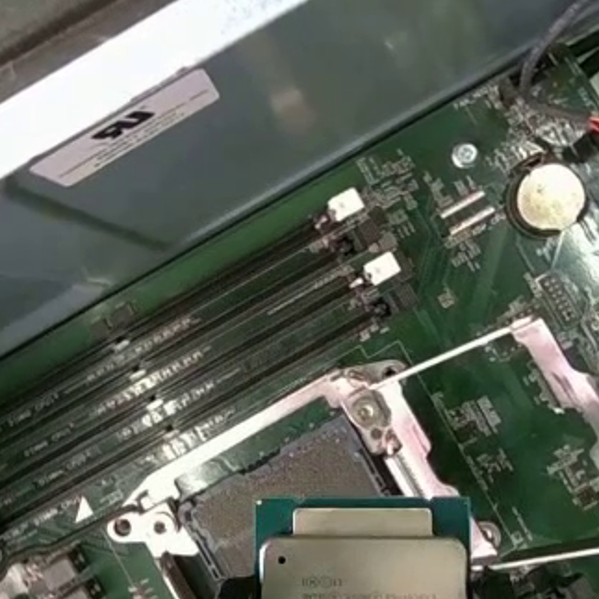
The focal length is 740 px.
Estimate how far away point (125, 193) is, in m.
0.14
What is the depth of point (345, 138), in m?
0.21
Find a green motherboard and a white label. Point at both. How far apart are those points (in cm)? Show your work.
Green motherboard: at (481, 221), depth ≈ 22.1 cm
White label: at (188, 95), depth ≈ 11.5 cm
Difference in the image plane ≈ 7.2 cm
Depth difference = 22.1 - 11.5 = 10.6 cm
Total distance = √(difference in the image plane² + depth difference²) = √(7.2² + 10.6²) = 12.8 cm
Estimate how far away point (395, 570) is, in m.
0.15
